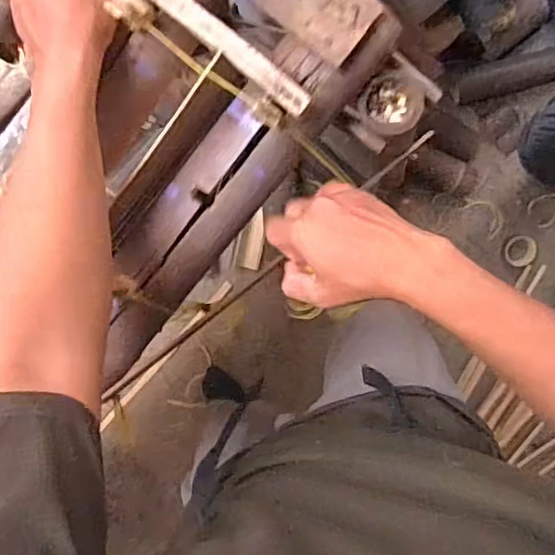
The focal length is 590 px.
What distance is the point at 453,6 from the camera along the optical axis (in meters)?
1.026

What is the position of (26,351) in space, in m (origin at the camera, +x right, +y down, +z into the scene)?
(-0.151, 0.044, 0.357)

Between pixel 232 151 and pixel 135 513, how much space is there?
52.39 inches

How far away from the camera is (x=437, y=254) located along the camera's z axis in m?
0.426

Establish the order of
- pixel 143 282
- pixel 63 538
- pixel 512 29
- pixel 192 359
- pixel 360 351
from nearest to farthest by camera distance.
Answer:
pixel 63 538 → pixel 143 282 → pixel 360 351 → pixel 512 29 → pixel 192 359

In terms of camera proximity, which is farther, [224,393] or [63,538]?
[224,393]

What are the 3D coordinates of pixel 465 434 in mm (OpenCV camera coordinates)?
(195, 162, 616)

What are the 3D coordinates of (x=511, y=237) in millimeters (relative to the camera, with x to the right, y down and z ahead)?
(546, -93, 1382)

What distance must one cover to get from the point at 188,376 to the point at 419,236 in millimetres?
1184

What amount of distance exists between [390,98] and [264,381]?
1.130m

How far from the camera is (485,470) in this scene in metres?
0.381

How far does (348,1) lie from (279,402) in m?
1.239

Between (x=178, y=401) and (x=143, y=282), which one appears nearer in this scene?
(x=143, y=282)

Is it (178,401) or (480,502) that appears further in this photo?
(178,401)

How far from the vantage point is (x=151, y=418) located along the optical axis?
1567mm

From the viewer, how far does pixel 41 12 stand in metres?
0.450

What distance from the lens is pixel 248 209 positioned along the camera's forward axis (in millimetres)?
517

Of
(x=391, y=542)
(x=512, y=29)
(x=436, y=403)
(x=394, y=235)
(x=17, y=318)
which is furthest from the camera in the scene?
(x=512, y=29)

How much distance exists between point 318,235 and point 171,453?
1.264 m

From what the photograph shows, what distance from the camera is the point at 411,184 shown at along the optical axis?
4.499 feet

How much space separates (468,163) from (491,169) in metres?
0.054

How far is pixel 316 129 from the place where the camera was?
0.489 meters

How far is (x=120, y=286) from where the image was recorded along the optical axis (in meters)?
0.513
